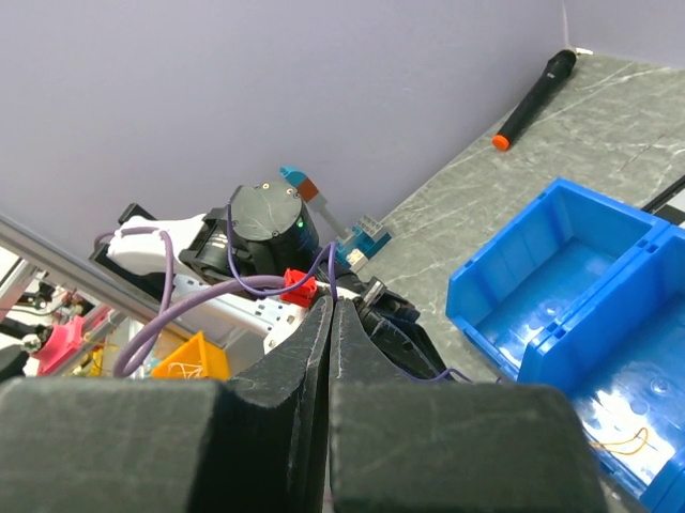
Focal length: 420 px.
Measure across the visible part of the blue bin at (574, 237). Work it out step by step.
Actual size ≈ 24.4 cm
Edge pixels: (470, 340), (611, 200)
Size in the image = √((611 - 470)² + (340 - 200)²) = 199 px
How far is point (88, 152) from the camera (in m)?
0.63
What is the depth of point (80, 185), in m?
0.65
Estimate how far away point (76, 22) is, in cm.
55.0
